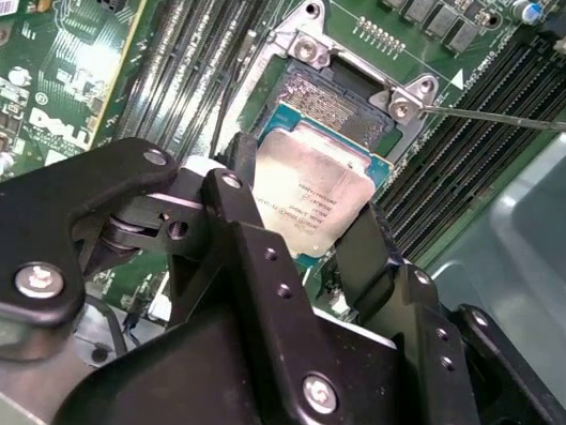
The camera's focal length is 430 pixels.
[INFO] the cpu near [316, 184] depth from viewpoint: 149 millimeters
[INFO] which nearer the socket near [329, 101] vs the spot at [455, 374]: the spot at [455, 374]
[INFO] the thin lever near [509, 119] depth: 132 millimeters
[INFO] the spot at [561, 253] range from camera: 165 millimeters
